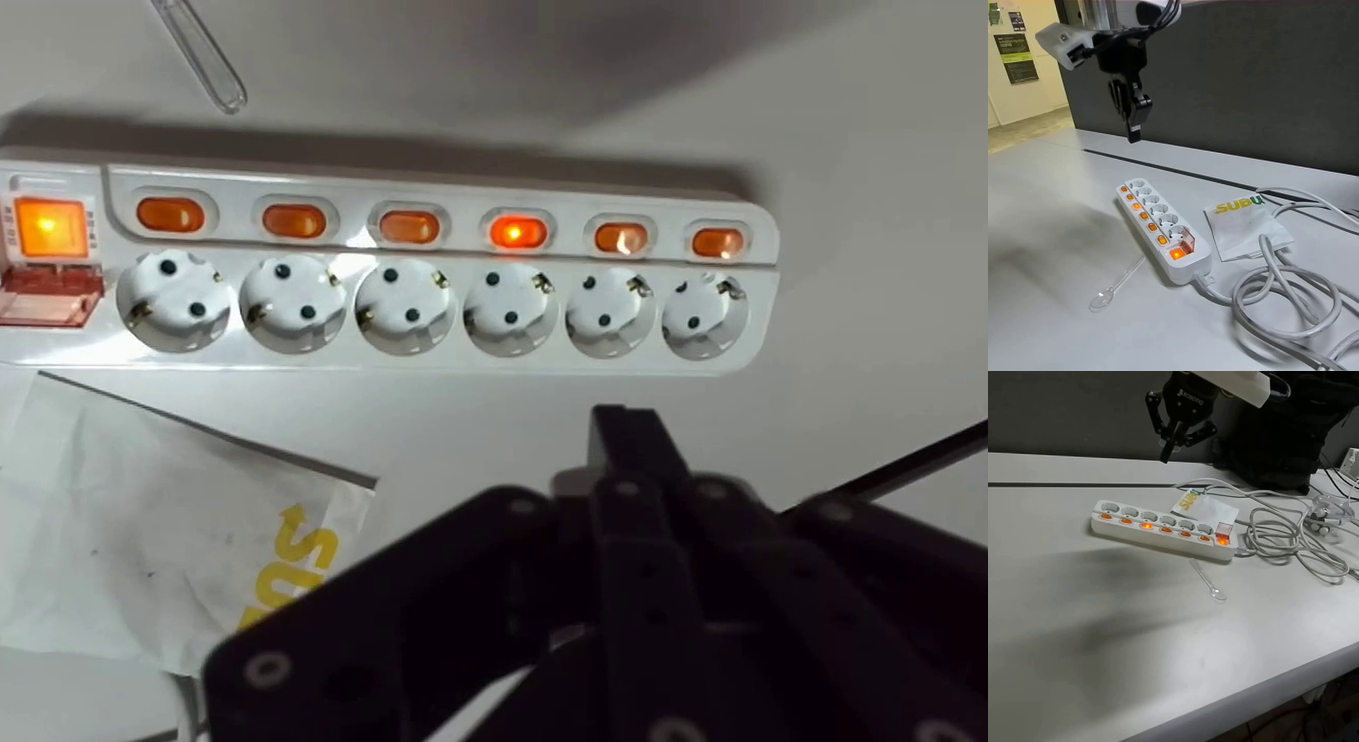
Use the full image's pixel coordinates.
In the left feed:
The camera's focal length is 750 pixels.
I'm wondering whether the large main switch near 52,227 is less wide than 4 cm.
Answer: Yes
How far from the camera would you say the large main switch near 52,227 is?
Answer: 25.9 cm
